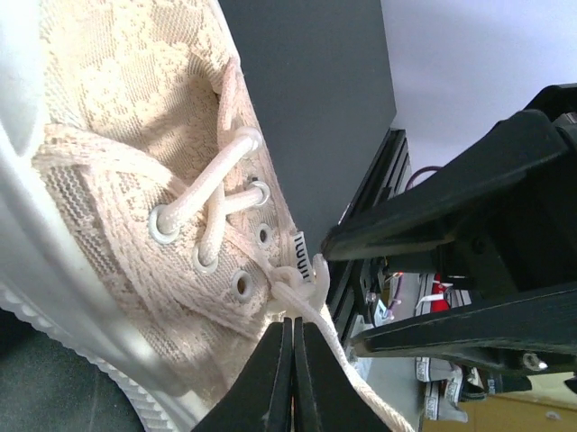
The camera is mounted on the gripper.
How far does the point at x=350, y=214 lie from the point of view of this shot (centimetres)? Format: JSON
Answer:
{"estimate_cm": 35.9}
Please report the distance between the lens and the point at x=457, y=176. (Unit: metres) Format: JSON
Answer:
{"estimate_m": 0.110}
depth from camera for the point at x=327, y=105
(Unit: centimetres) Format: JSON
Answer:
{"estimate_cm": 31.2}
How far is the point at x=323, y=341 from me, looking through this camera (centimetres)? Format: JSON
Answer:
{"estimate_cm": 7.8}
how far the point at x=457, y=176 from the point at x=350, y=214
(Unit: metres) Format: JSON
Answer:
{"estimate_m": 0.249}
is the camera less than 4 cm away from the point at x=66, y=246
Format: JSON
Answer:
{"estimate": false}
